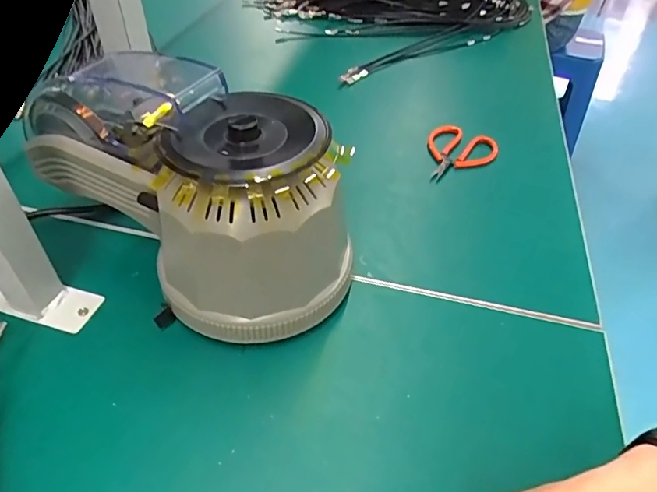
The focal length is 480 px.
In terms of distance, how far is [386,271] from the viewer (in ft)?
1.44

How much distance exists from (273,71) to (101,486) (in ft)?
2.26

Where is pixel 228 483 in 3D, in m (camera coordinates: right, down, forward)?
(-0.062, 0.149, 0.299)

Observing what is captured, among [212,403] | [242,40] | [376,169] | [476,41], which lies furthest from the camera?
[242,40]

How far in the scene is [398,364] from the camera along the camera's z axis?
0.38 m

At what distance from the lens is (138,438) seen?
1.052 ft

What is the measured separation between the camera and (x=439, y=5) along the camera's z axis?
34.43 inches

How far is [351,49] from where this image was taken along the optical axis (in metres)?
0.82

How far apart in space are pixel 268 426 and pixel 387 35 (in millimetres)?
730

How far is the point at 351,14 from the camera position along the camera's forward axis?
895 millimetres

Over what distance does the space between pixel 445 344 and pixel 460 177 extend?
232mm

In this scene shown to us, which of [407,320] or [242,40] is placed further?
[242,40]

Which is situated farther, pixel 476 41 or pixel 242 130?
pixel 476 41

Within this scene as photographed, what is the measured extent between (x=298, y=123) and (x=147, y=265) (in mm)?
198

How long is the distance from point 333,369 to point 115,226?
26.1 centimetres

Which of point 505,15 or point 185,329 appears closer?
point 185,329

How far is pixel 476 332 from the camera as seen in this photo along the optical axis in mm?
396

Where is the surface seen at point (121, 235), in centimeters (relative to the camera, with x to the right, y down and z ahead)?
(-19.8, -1.0, 45.8)

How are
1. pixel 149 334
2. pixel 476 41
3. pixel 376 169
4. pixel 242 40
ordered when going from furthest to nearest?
pixel 242 40
pixel 476 41
pixel 376 169
pixel 149 334

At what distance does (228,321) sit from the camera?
0.35 m

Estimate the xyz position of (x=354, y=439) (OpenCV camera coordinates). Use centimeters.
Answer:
(1.7, 13.1, 32.4)

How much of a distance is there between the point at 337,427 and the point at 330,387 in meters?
0.03

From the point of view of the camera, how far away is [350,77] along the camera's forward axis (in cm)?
72.2
